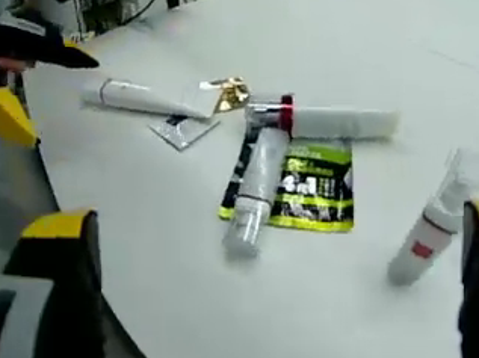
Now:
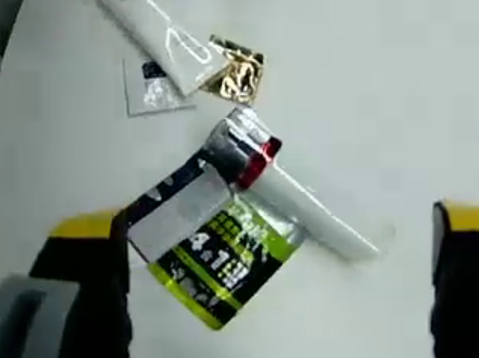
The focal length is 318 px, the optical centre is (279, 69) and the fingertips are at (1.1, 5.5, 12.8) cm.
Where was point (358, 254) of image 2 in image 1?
[389, 123]
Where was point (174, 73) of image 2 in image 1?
[192, 110]
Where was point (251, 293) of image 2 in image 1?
[350, 191]
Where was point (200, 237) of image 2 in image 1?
[287, 180]
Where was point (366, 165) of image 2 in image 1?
[352, 92]
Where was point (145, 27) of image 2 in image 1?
[152, 98]
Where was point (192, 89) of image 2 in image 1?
[212, 113]
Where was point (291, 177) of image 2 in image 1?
[313, 107]
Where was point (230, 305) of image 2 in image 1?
[346, 206]
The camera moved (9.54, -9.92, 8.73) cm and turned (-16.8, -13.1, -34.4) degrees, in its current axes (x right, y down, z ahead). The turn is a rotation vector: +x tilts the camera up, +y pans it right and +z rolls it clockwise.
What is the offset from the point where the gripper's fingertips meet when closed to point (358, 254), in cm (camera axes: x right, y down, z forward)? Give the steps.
In image 1: (389, 123)
Lens distortion: too large to triangulate
Estimated depth ≈ 21.7 cm
Right of the camera ≈ 6.3 cm
Down from the camera ≈ 14.8 cm
Offset = (right, down, depth) - fingertips = (6.3, 14.8, 21.7) - (1.1, 5.5, 12.8) = (5.2, 9.3, 8.9) cm
Would the fingertips close on that exact spot? no
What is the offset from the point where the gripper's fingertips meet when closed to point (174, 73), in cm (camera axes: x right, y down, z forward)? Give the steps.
In image 1: (192, 110)
Lens distortion: small
Corrected for the turn = (192, 110) rotated by (16.8, 13.1, 34.4) degrees = (282, -13)
Disparity in x = 282 - 174 = 108 px
Pixels from centre = 282 - 279 = 3 px
Depth = (focal length × move right - pixels from centre × move ahead) / disparity = (318 × 9.54 - 3 × 8.73) / 108 = (3033.72 - 26.19) / 108 = 3007.53 / 108 = 27.8 cm
Right of the camera ≈ -9.6 cm
Down from the camera ≈ 0.3 cm
Offset = (right, down, depth) - fingertips = (-9.6, 0.3, 27.8) - (1.1, 5.5, 12.8) = (-10.7, -5.2, 15.0) cm
Would the fingertips close on that exact spot? no
